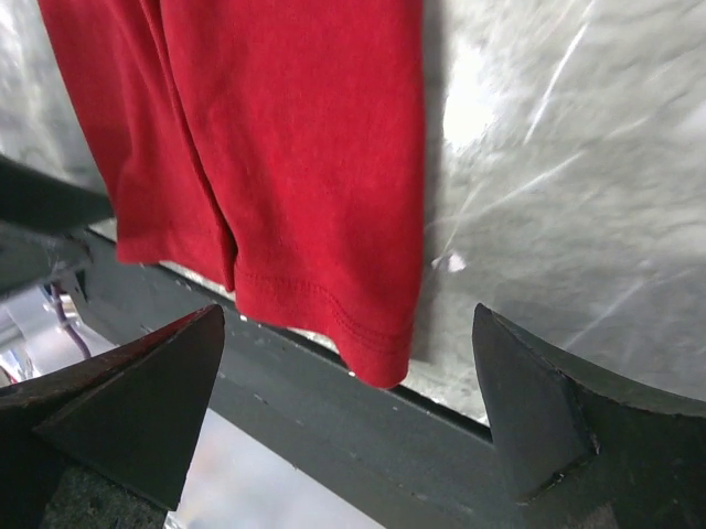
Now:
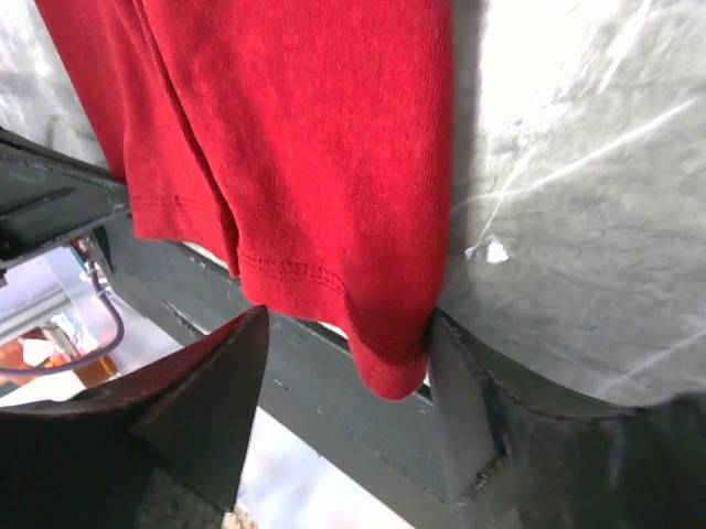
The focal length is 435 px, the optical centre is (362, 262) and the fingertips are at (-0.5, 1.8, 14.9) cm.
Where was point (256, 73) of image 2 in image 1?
[262, 120]
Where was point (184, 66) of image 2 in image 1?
[203, 115]
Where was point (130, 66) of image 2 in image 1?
[141, 111]
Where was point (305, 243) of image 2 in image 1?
[297, 261]
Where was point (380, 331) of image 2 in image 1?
[369, 329]
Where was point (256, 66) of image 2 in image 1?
[263, 115]
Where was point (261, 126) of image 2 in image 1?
[264, 162]
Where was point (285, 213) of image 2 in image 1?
[280, 236]
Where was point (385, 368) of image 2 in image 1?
[375, 360]
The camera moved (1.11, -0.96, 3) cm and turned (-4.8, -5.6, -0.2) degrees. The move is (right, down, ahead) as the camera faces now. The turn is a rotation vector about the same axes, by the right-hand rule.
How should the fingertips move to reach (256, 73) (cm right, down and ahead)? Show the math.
Same point in image 1: (262, 120)
Lens distortion: small
Corrected for the turn = (262, 120) rotated by (4.8, 5.6, 0.2) degrees = (304, 81)
Shift in x = 304 - 256 = 48 px
Pixels from centre = 304 - 362 = -58 px
Depth = (focal length * move right - pixels from centre * move ahead) / shift = (435 * 1.11 - (-58) * 3) / 48 = (482.85 - (-174)) / 48 = 656.85 / 48 = 13.7 cm
Right of the camera = (x - centre x) * depth / focal length = (256 - 362) * 13.7 / 435 = -3.3 cm
Down from the camera = (y - centre y) * depth / focal length = (73 - 262) * 13.7 / 435 = -6.0 cm
Offset = (right, down, depth) - fingertips = (-3.3, -6.0, 13.7) - (-0.5, 1.8, 14.9) = (-2.8, -7.8, -1.2) cm
Is that point where the fingertips would close? no
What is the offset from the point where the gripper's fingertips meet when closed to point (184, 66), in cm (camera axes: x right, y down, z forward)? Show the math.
Same point in image 1: (203, 115)
Lens distortion: small
Corrected for the turn = (203, 115) rotated by (4.8, 5.6, 0.2) degrees = (246, 78)
Shift in x = 246 - 184 = 62 px
Pixels from centre = 246 - 362 = -116 px
Depth = (focal length * move right - pixels from centre * move ahead) / shift = (435 * 1.11 - (-116) * 3) / 62 = (482.85 - (-348)) / 62 = 830.85 / 62 = 13.4 cm
Right of the camera = (x - centre x) * depth / focal length = (184 - 362) * 13.4 / 435 = -5.5 cm
Down from the camera = (y - centre y) * depth / focal length = (66 - 262) * 13.4 / 435 = -6.0 cm
Offset = (right, down, depth) - fingertips = (-5.5, -6.0, 13.4) - (-0.5, 1.8, 14.9) = (-5.0, -7.8, -1.5) cm
Is that point where the fingertips would close? no
